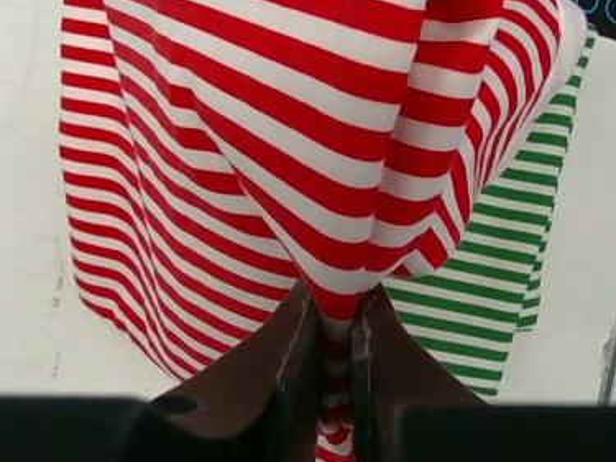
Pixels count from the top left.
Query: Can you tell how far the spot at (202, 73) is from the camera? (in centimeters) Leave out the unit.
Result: 14.3
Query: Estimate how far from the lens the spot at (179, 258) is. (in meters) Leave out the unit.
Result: 0.195
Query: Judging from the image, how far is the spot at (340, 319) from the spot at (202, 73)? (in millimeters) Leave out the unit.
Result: 62
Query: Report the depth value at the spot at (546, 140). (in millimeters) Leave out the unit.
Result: 299
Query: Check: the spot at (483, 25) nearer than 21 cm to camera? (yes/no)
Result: yes
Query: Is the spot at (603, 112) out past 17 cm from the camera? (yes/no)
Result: yes
